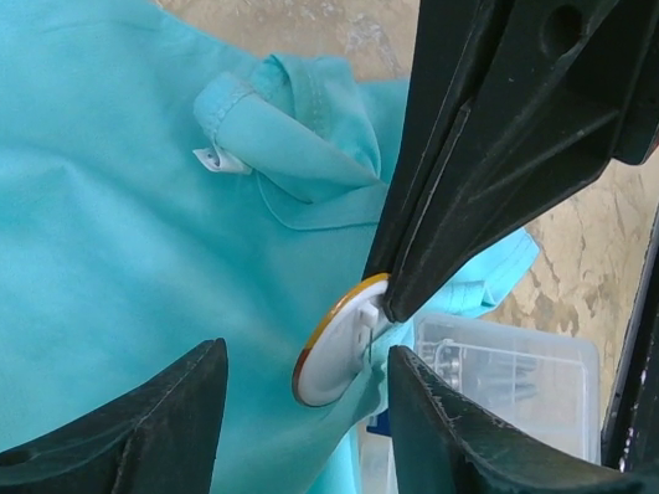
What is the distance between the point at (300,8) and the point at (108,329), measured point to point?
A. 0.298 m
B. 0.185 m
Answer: B. 0.185 m
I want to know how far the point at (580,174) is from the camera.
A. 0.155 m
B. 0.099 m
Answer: A. 0.155 m
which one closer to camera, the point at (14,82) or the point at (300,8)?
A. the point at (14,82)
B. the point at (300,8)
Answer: A. the point at (14,82)
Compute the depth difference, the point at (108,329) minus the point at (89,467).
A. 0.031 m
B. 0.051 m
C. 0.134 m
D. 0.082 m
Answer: C. 0.134 m
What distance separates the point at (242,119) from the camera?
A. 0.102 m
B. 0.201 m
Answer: B. 0.201 m
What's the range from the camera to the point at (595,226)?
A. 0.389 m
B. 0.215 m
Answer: A. 0.389 m
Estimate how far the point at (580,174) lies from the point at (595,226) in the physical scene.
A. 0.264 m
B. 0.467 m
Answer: A. 0.264 m
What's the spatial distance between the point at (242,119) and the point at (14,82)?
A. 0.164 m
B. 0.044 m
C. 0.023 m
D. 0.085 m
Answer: D. 0.085 m
